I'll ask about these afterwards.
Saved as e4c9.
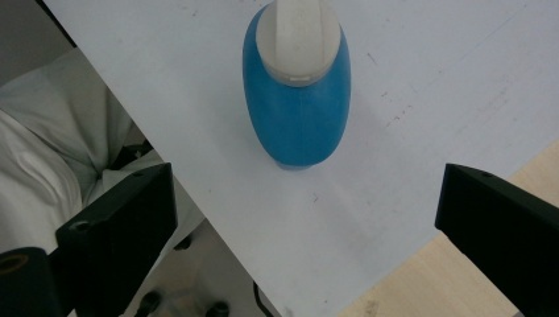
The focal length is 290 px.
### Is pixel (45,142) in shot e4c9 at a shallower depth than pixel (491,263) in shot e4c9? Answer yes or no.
No

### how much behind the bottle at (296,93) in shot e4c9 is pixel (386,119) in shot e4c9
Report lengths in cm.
Approx. 17.0 cm

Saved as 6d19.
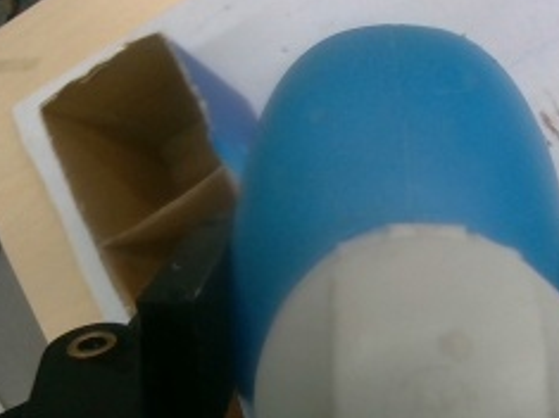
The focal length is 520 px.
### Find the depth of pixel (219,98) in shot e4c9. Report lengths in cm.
Approx. 30.2 cm

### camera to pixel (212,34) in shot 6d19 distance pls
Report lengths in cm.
Approx. 49.7 cm

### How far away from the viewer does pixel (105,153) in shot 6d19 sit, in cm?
Approx. 40.4 cm

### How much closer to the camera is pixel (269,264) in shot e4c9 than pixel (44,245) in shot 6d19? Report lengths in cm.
27.1 cm

